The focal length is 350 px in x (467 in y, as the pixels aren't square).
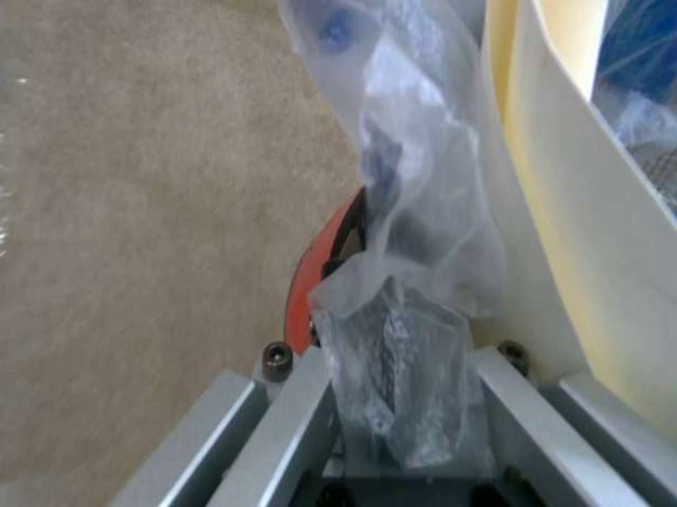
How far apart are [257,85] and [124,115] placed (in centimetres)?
20.7

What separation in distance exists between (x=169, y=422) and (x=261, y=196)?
10.20 inches

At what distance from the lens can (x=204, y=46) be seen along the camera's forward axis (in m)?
0.58

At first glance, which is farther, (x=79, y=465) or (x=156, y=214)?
(x=156, y=214)

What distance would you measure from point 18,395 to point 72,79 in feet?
1.05

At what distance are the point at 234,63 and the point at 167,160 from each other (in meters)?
0.19

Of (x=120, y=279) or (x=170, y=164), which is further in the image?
(x=170, y=164)

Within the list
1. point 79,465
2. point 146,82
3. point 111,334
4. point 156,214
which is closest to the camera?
point 79,465

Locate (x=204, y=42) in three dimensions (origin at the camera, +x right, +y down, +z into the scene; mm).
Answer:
(-225, -267, 581)

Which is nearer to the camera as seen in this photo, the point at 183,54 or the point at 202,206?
the point at 202,206

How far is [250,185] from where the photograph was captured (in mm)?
520

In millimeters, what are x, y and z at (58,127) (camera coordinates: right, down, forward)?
(-365, -123, 446)

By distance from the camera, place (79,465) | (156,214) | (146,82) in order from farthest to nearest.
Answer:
(146,82), (156,214), (79,465)

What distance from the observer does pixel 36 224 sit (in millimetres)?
400

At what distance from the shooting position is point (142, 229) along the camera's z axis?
44.1 cm

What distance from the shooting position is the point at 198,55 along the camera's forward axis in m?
0.57

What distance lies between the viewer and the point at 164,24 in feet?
1.85

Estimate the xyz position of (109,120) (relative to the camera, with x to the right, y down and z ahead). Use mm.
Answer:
(-316, -137, 473)

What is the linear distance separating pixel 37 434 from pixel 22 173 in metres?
0.23

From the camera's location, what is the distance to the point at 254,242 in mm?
491

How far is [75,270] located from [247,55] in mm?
378

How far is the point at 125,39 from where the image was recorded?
1.728 feet

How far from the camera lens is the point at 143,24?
1.794ft
